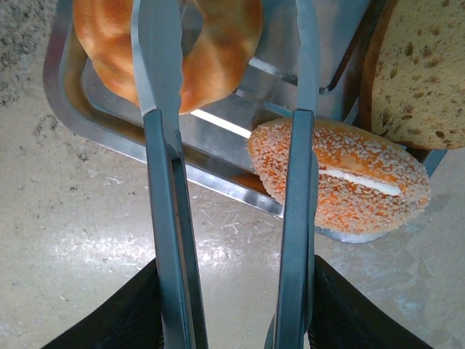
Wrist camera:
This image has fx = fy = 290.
> Would it be wrong to say the sesame bun located at x=341, y=182 is in the left half of the picture?
yes
> To grab the sesame bun located at x=341, y=182, should the operator jog the gripper to the left or right, as seen in the camera image?
right
